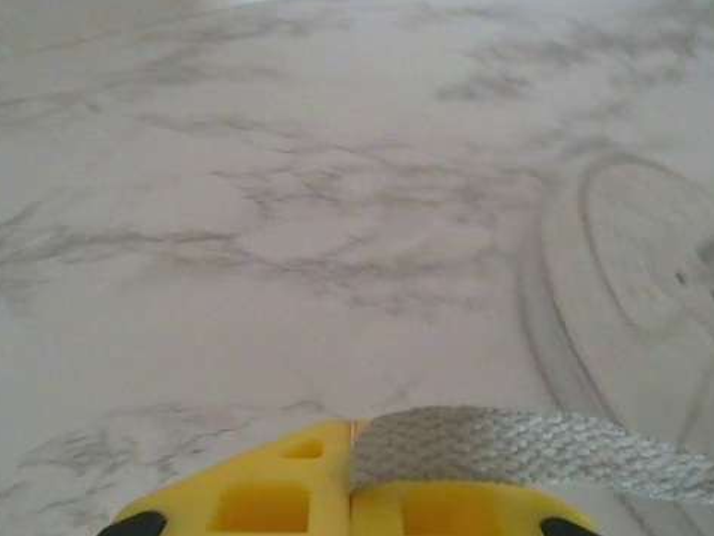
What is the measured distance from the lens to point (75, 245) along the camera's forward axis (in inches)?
12.76

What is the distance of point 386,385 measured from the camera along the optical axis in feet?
0.878

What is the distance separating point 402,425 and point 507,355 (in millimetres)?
204

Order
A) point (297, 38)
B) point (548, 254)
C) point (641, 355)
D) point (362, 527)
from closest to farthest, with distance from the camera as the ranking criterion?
point (362, 527) < point (641, 355) < point (548, 254) < point (297, 38)

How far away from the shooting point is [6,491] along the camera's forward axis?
9.57 inches

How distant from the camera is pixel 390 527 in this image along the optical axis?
2.48 inches

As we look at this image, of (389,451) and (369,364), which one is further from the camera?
(369,364)

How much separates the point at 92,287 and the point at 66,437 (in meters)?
0.082

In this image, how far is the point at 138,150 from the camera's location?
0.370 metres

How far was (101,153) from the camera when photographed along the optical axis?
0.369 m

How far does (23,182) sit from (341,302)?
0.718 feet

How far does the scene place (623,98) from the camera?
384 millimetres

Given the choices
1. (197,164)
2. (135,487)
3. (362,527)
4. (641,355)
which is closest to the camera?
(362,527)

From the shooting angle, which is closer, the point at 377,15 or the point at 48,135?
the point at 48,135

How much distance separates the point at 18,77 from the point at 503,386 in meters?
0.401

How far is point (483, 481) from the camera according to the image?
0.238 feet

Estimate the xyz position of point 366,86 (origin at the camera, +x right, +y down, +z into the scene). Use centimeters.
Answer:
(0.7, -12.4, 40.1)

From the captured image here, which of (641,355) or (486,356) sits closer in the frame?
(641,355)

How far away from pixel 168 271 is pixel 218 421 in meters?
0.092

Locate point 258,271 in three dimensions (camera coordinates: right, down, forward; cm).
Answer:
(-5.2, 0.2, 30.9)

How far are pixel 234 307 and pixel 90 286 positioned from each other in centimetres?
8.0

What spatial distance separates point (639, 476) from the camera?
0.080m

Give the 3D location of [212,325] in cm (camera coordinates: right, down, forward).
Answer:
(-7.2, 2.8, 29.0)
